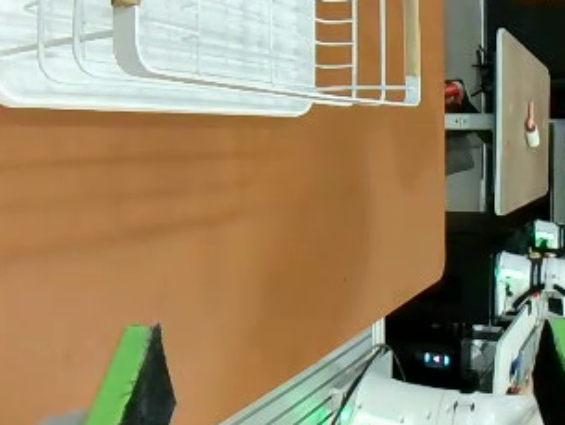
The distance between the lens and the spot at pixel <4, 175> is 40 cm.
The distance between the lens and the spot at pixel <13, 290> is 41 cm.
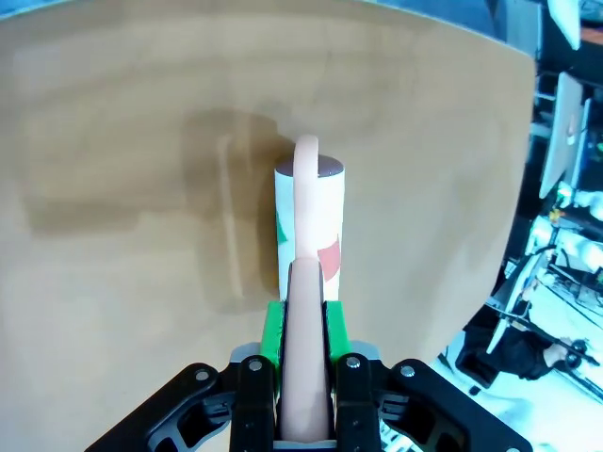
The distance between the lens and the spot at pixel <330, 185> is 18 cm.
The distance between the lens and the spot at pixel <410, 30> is 24 cm.
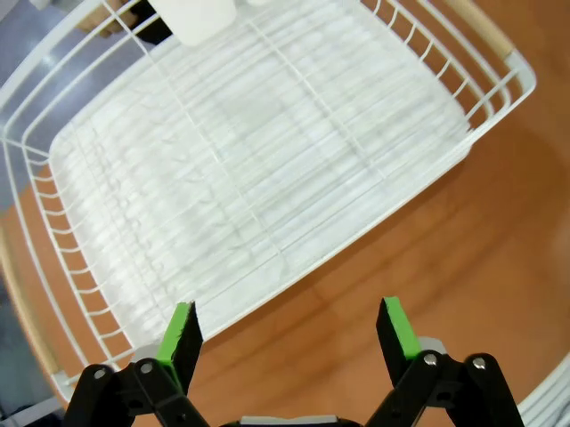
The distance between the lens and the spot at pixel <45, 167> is 36 cm.
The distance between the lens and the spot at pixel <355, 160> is 31 cm.
